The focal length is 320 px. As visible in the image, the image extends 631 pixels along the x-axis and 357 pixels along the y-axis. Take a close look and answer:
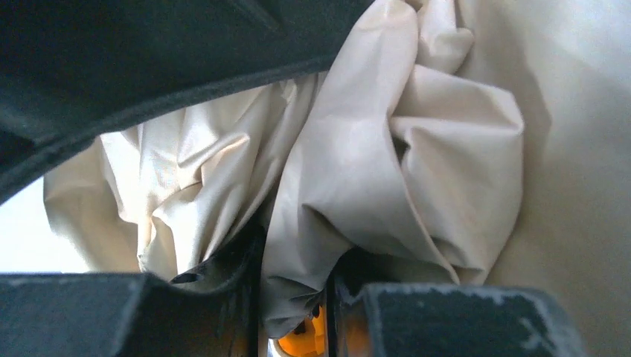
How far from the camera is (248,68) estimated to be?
0.08m

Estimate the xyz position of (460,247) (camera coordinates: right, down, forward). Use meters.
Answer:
(0.035, 0.016, 0.077)

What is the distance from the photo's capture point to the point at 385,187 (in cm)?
7.3

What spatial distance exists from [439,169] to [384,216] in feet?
0.06

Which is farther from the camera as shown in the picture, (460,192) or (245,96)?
(245,96)

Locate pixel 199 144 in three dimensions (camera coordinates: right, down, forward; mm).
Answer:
(-38, -12, 106)

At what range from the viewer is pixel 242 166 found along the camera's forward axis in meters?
0.10

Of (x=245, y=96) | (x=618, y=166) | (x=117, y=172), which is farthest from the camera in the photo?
(x=117, y=172)

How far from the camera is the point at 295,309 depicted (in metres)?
0.10

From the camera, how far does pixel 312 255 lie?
0.284ft

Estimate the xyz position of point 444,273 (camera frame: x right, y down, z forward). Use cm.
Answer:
(3.2, 2.3, 7.9)

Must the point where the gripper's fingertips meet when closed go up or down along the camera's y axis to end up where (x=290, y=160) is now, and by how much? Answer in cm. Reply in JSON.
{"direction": "up", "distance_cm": 2.3}

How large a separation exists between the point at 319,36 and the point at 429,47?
0.03 m

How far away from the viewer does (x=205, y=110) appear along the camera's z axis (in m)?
0.10

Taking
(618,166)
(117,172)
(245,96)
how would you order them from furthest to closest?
(117,172) → (245,96) → (618,166)

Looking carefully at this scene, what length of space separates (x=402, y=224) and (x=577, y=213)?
0.141ft

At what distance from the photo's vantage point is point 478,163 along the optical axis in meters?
0.07

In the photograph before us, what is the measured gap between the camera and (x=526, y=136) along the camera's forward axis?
3.19 inches

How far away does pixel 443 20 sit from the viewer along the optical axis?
3.31 inches

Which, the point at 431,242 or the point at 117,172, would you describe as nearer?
the point at 431,242

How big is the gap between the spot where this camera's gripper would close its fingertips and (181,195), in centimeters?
5.7

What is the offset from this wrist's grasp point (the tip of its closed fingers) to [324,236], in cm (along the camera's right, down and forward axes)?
(0.9, -0.2, -6.3)

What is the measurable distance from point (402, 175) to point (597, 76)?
0.149ft

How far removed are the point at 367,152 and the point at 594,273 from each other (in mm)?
62

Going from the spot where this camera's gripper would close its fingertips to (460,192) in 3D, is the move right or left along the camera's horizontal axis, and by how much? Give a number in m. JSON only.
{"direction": "right", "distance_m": 0.041}

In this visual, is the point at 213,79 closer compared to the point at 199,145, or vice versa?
the point at 213,79
